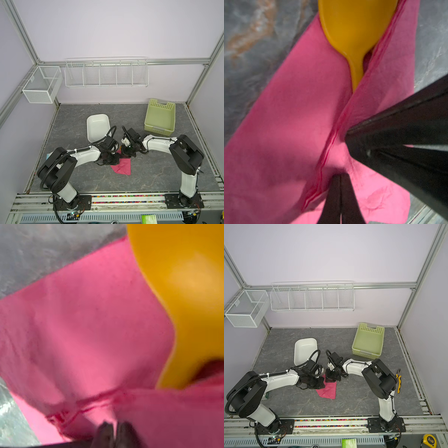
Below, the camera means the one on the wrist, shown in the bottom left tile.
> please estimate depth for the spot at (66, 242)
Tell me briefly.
The spot at (66, 242) sits 8.6 cm from the camera.
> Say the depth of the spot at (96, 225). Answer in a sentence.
In camera coordinates, the spot at (96, 225) has a depth of 7.6 cm.
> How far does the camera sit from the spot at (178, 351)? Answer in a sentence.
Judging by eye, the spot at (178, 351) is 7.0 cm from the camera.
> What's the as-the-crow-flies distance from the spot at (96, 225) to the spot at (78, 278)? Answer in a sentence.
The actual distance between the spot at (96, 225) and the spot at (78, 278) is close to 1.8 cm.
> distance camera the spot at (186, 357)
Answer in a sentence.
The camera is separated from the spot at (186, 357) by 6.9 cm.
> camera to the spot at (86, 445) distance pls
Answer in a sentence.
The spot at (86, 445) has a depth from the camera of 12.3 cm.
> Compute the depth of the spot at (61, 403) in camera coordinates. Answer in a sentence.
The distance between the camera and the spot at (61, 403) comes out to 13.2 cm.
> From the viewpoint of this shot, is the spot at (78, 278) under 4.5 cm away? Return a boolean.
False
